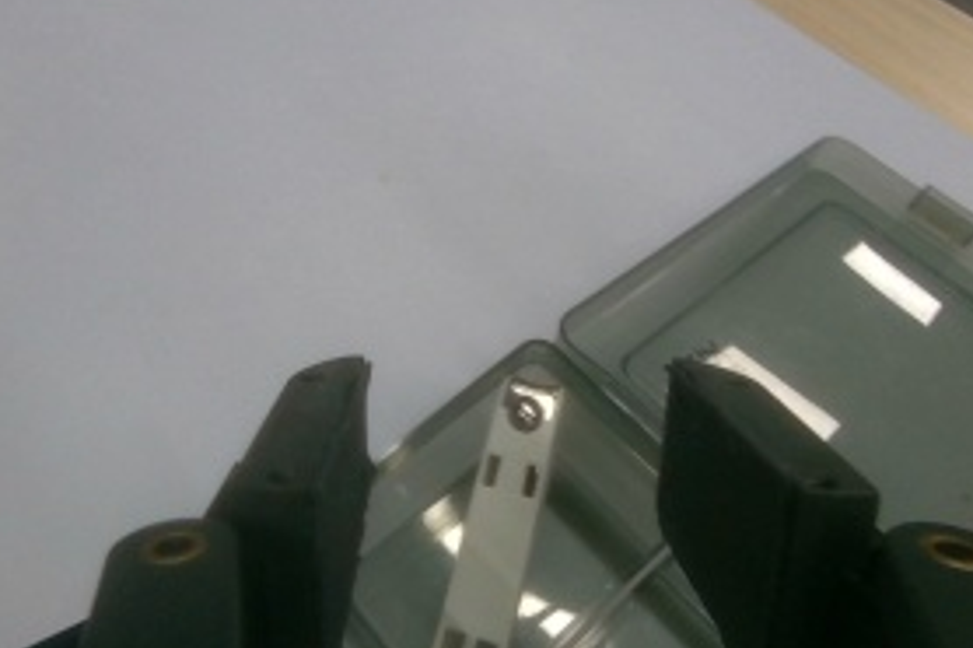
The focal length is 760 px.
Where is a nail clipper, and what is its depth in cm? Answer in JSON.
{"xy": [495, 558], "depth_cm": 15.6}
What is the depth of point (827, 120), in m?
0.254
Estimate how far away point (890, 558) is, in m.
0.067
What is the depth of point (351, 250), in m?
0.222
